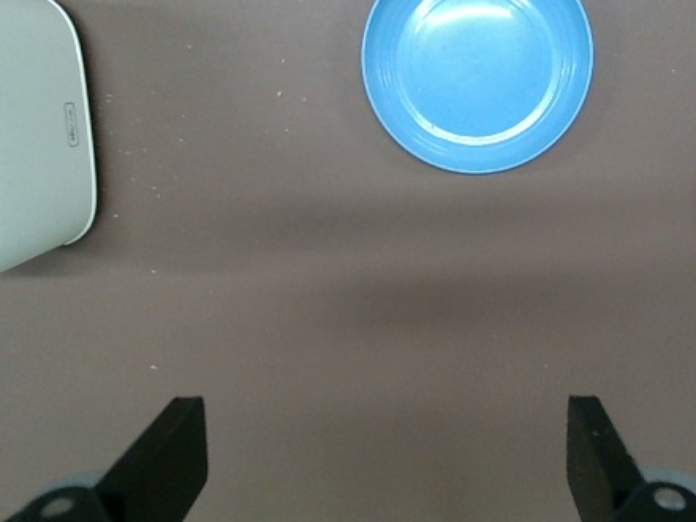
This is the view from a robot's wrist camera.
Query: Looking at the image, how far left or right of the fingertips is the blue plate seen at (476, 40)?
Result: 0.053 meters right
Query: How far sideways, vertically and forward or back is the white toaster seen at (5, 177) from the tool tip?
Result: 0.298 meters left, 0.037 meters up, 0.283 meters forward
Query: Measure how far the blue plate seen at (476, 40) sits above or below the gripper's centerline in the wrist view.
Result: 0.149 meters up
